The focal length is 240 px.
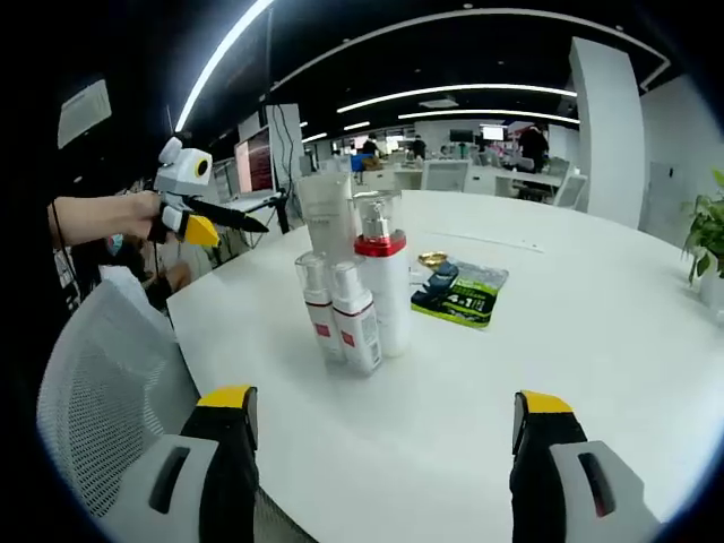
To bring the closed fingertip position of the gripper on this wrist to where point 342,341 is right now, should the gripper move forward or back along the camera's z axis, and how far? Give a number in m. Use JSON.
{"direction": "forward", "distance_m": 0.089}

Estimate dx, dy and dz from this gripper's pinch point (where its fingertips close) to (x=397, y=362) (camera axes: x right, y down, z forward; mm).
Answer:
(11, 29, 114)

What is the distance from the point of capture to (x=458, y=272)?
1.244 feet

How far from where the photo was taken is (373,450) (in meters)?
0.158

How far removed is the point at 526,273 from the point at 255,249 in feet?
2.298

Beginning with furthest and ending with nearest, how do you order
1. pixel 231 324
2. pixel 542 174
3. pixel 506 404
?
pixel 542 174, pixel 231 324, pixel 506 404

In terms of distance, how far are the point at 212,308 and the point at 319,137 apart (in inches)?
231.71

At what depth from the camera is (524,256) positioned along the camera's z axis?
0.416 metres

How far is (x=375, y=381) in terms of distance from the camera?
0.223 m

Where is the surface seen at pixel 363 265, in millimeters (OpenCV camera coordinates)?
(-10, -14, 191)

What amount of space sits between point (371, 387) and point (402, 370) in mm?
36

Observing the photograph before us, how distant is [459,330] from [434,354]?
1.95 inches

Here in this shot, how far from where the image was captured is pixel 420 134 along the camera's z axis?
501.2cm

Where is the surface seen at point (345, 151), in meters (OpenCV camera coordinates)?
(-0.738, -3.134, 5.056)

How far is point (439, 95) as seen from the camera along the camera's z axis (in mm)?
4138

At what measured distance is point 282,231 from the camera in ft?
2.957

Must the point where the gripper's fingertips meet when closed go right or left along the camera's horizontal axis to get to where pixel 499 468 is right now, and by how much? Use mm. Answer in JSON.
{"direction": "right", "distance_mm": 84}

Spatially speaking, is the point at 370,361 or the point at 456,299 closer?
the point at 370,361

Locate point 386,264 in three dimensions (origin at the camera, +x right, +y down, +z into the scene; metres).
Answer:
(0.008, -0.014, 0.190)

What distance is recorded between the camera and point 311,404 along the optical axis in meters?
0.204

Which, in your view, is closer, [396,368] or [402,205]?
[396,368]

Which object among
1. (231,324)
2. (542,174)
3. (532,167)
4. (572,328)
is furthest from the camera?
(532,167)

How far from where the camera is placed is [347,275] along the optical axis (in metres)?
0.178

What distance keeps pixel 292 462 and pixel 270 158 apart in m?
0.780

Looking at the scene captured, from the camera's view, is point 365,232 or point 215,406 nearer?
point 215,406

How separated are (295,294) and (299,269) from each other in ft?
0.679

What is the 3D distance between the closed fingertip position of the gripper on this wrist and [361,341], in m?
0.078
